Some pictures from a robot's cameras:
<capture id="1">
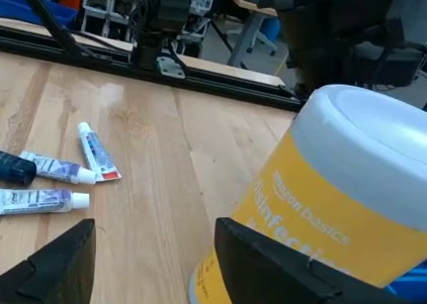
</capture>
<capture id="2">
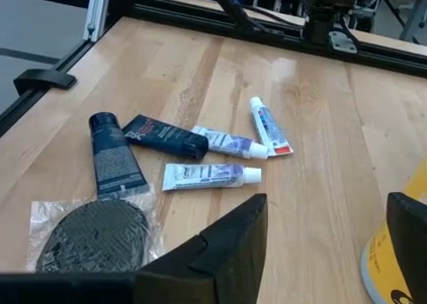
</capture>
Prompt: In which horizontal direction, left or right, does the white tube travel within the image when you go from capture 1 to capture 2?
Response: right

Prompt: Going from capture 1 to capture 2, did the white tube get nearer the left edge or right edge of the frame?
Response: right edge

